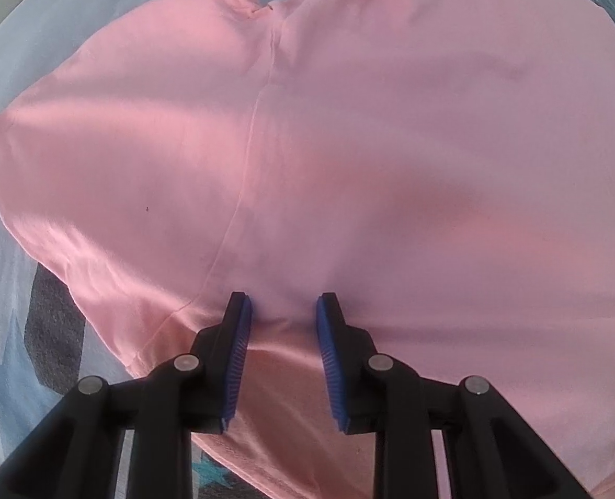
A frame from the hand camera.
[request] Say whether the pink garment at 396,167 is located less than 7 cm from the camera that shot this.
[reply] No.
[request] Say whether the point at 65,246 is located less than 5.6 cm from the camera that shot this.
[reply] No.
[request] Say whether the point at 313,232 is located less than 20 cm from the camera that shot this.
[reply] Yes.
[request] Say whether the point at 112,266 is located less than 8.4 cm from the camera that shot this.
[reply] No.
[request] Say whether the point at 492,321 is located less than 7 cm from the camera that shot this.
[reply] No.
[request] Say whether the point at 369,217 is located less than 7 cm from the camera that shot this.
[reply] No.
